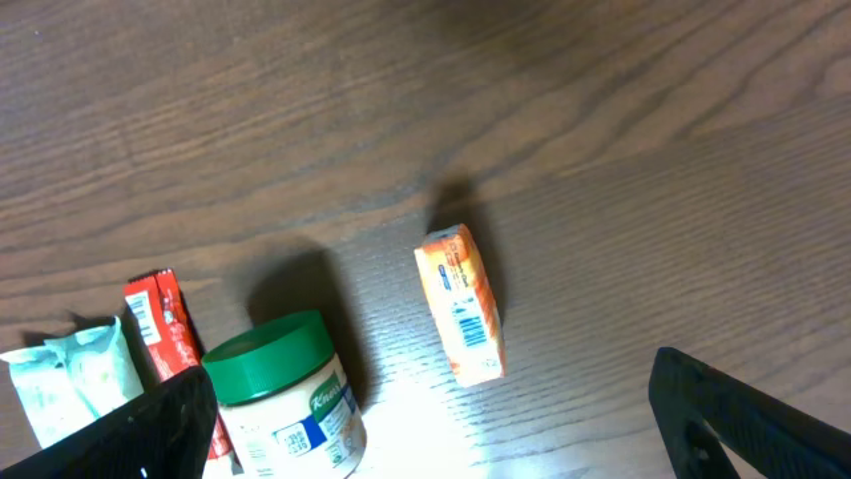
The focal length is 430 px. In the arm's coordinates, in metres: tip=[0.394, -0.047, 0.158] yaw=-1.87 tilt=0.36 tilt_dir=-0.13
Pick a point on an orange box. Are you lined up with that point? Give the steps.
Orange box: at (454, 277)
Spot straight below the gripper: (437, 292)
Error right in the picture ≈ 0.008 m
Error up in the picture ≈ 0.008 m
Picture right, in the arm's axes = (cos(yaw), sin(yaw)) = (cos(-1.87), sin(-1.87)) = (-0.295, -0.956)
Picture up, in the arm's axes = (-sin(yaw), cos(yaw)) = (0.956, -0.295)
Move = error right × picture right + error up × picture up = 0.008 × (-0.295, -0.956) + 0.008 × (0.956, -0.295) = (0.005, -0.010) m
Target = tip + move = (0.394, -0.047) + (0.005, -0.010) = (0.399, -0.057) m
Length of the move = √(0.005² + (-0.010)²) = 0.011 m
Lined up (within 0.02 m)? 0.011 < 0.02, so yes
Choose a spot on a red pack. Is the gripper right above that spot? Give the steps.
Red pack: at (152, 292)
Spot straight below the gripper: (437, 292)
Error right in the picture ≈ -0.180 m
Error up in the picture ≈ -0.013 m
Picture right, in the arm's axes = (cos(yaw), sin(yaw)) = (cos(-1.87), sin(-1.87)) = (-0.295, -0.956)
Picture up, in the arm's axes = (-sin(yaw), cos(yaw)) = (0.956, -0.295)
Move = error right × picture right + error up × picture up = -0.180 × (-0.295, -0.956) + (-0.013) × (0.956, -0.295) = (0.041, 0.176) m
Target = tip + move = (0.394, -0.047) + (0.041, 0.176) = (0.435, 0.129) m
Length of the move = √(0.041² + 0.176²) = 0.181 m
Lined up (within 0.02 m)? 0.181 ≥ 0.02, so no
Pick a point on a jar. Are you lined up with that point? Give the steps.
Jar: at (287, 406)
Spot straight below the gripper: (437, 292)
Error right in the picture ≈ -0.072 m
Error up in the picture ≈ -0.056 m
Picture right, in the arm's axes = (cos(yaw), sin(yaw)) = (cos(-1.87), sin(-1.87)) = (-0.295, -0.956)
Picture up, in the arm's axes = (-sin(yaw), cos(yaw)) = (0.956, -0.295)
Move = error right × picture right + error up × picture up = -0.072 × (-0.295, -0.956) + (-0.056) × (0.956, -0.295) = (-0.032, 0.085) m
Target = tip + move = (0.394, -0.047) + (-0.032, 0.085) = (0.362, 0.038) m
Length of the move = √((-0.032)² + 0.085²) = 0.091 m
Lined up (within 0.02 m)? 0.091 ≥ 0.02, so no
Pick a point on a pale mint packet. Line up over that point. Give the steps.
Pale mint packet: at (75, 377)
Spot straight below the gripper: (437, 292)
Error right in the picture ≈ -0.219 m
Error up in the picture ≈ -0.062 m
Picture right, in the arm's axes = (cos(yaw), sin(yaw)) = (cos(-1.87), sin(-1.87)) = (-0.295, -0.956)
Picture up, in the arm's axes = (-sin(yaw), cos(yaw)) = (0.956, -0.295)
Move = error right × picture right + error up × picture up = -0.219 × (-0.295, -0.956) + (-0.062) × (0.956, -0.295) = (0.005, 0.228) m
Target = tip + move = (0.394, -0.047) + (0.005, 0.228) = (0.399, 0.181) m
Length of the move = √(0.005² + 0.228²) = 0.228 m
Lined up before moving (within 0.02 m)? 0.228 ≥ 0.02, so no
